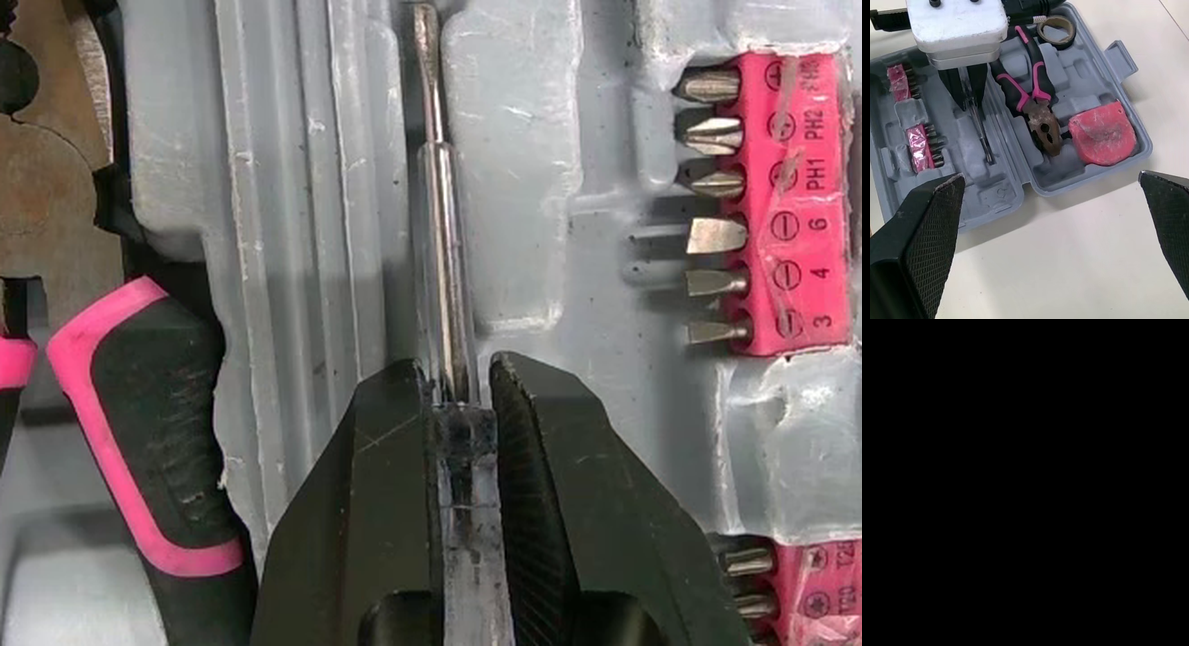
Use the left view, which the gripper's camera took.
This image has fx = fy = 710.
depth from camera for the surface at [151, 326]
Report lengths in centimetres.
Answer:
10 cm
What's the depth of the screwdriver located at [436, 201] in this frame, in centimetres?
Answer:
10 cm
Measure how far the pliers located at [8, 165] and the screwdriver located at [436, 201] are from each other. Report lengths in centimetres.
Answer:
6 cm
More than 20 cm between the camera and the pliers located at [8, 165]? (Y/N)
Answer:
N
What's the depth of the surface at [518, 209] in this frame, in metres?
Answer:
0.11 m
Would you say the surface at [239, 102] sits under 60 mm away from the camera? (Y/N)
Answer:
N
